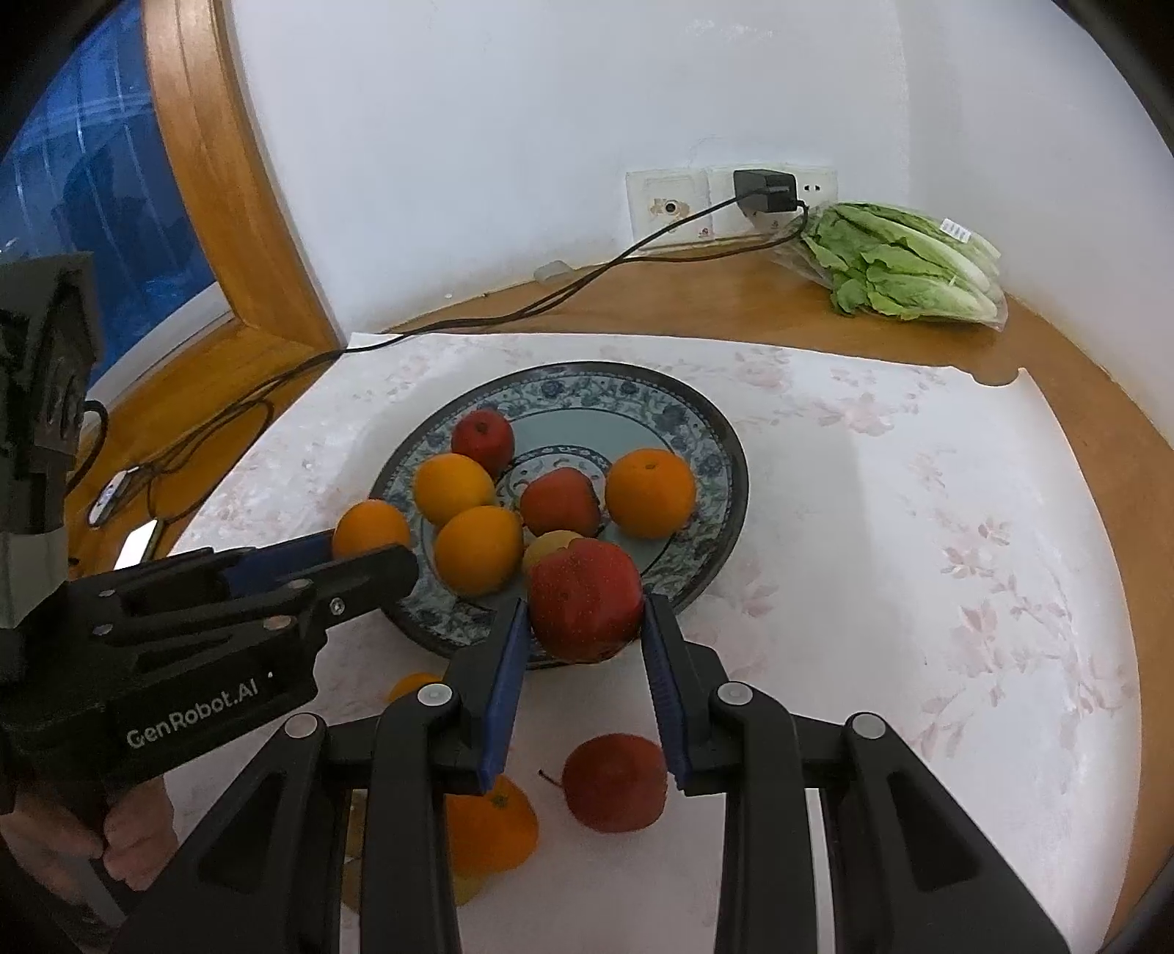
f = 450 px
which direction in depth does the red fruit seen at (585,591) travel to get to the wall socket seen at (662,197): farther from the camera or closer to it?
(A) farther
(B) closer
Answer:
A
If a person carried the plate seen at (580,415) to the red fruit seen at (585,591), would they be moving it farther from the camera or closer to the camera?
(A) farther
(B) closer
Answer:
B
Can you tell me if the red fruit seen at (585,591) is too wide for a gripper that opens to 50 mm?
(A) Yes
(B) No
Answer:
B
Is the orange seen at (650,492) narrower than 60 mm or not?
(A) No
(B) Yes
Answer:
B
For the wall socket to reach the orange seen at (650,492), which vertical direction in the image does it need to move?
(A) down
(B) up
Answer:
A
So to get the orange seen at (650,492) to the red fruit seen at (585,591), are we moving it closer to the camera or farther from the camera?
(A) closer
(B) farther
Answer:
A
